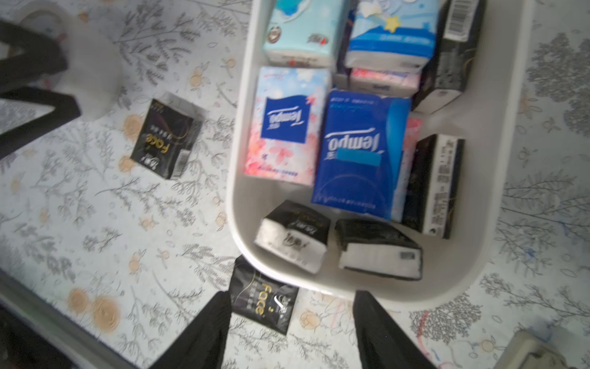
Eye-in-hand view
> If the goal is to move the gripper toward the white storage box @ (478, 118), is the correct sideways direction left or right?
A. left
B. right
B.
> Straight-line distance from the fingertips of the gripper to the black packet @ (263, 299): greater than 2.6 inches?
A. Yes
B. No
A.
> vertically in the picture, does the black packet go down or up to reach the white storage box @ (478, 118)?
A. up
B. down
A.
> do the fingertips undershoot the white storage box @ (478, 118) when the gripper goes 2 inches forward?
A. Yes
B. No
A.
